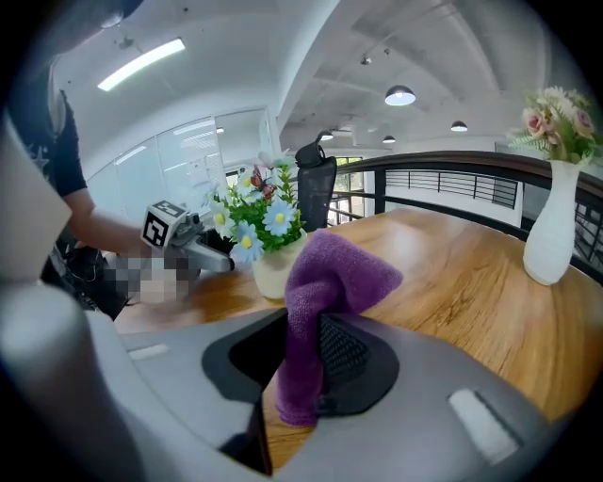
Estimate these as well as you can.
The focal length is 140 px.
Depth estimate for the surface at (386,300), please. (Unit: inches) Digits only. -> 6.3
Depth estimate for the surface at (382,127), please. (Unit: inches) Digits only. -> 167.9
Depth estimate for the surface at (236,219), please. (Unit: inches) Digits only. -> 6.5
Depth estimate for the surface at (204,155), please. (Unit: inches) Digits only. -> 75.7
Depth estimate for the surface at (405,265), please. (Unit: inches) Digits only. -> 8.2
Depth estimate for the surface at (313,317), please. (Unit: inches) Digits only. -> 3.7
